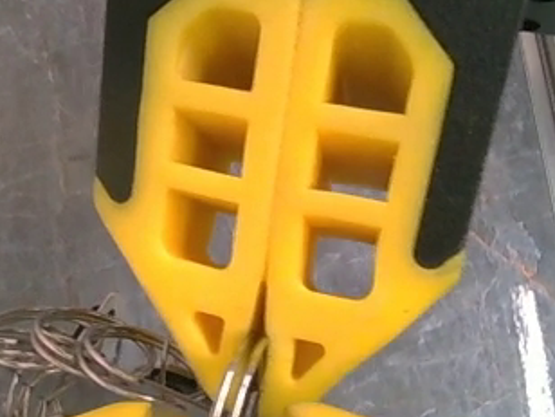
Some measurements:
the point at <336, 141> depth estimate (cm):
9.4
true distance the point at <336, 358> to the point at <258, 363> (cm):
1.1
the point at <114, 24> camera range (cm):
9.4
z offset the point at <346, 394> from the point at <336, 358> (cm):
20.0
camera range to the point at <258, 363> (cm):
10.1
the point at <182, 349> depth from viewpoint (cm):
10.3
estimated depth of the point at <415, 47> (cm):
8.7
